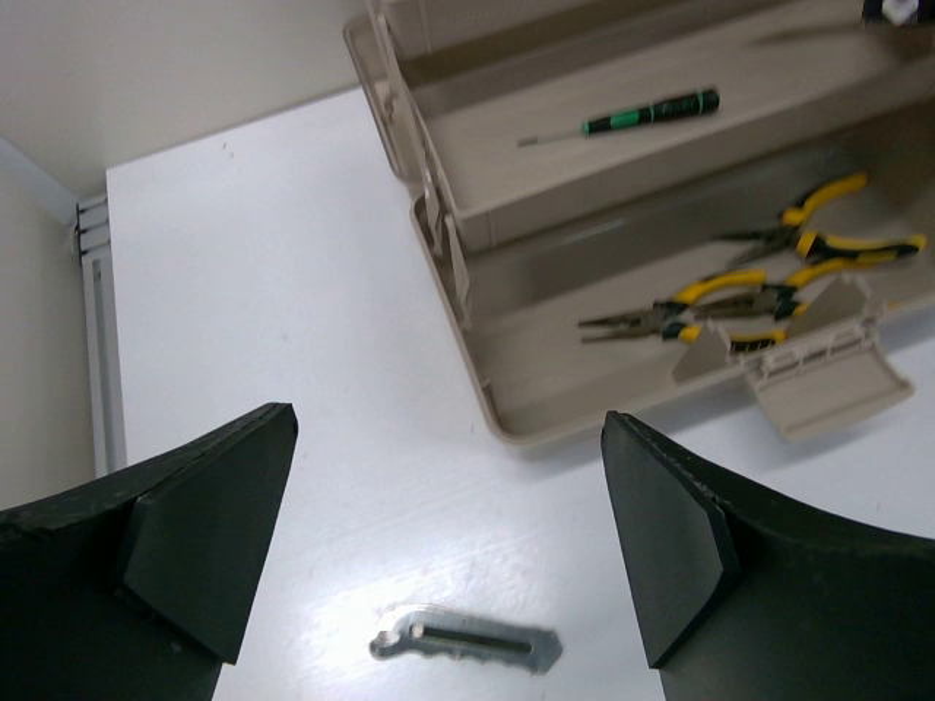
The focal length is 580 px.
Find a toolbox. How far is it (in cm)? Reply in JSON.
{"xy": [544, 251], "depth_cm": 52.7}
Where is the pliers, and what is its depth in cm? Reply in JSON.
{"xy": [813, 244], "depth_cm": 47.9}
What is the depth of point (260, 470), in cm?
12.8
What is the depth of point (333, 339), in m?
0.517
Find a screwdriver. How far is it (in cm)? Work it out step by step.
Position in the image: (706, 101)
Edges: (522, 147), (719, 97)
Size in the image = sqrt((719 - 522)**2 + (147 - 97)**2) = 203 px
True size ~ 14.4 cm
Distance = focal length * true size / size in the image = 580 * 14.4 / 203 = 41.1 cm
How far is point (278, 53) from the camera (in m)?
0.574
